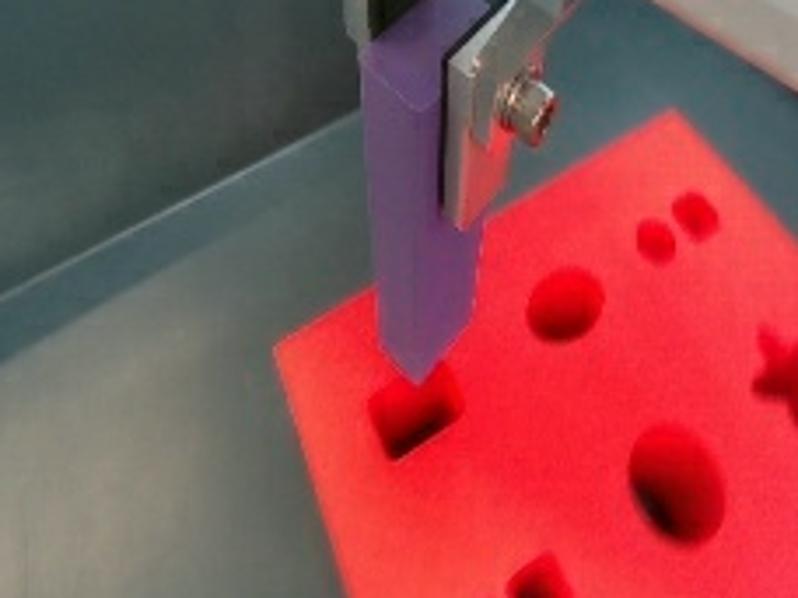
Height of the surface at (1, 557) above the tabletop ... 0 inches
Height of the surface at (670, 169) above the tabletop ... 2 inches
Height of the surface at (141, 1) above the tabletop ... 3 inches
